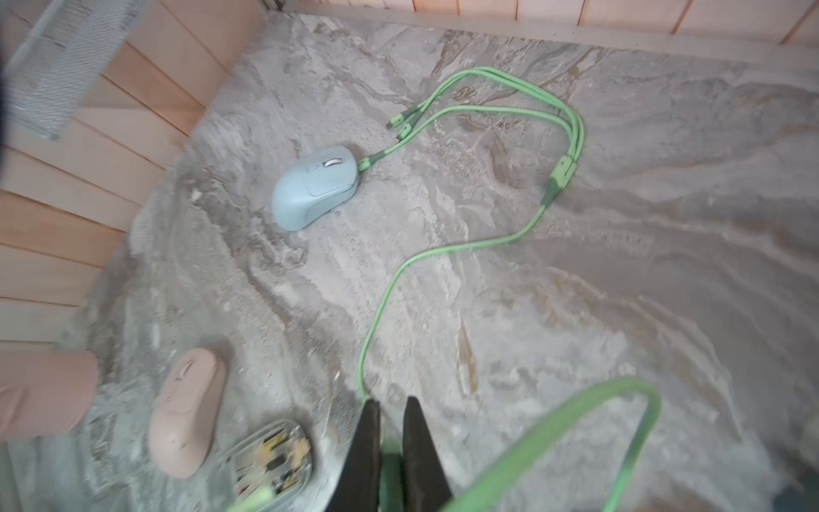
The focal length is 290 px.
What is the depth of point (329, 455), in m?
0.236
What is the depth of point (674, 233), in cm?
19.6
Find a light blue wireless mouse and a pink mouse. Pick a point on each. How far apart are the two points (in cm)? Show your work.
Light blue wireless mouse: at (320, 182), depth ≈ 28.2 cm
Pink mouse: at (183, 418), depth ≈ 25.9 cm
Difference across the image ≈ 23.6 cm
Depth difference = 28.2 - 25.9 = 2.3 cm
Total distance = √(difference across the image² + depth difference²) = √(23.6² + 2.3²) = 23.7 cm
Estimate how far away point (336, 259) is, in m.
0.288
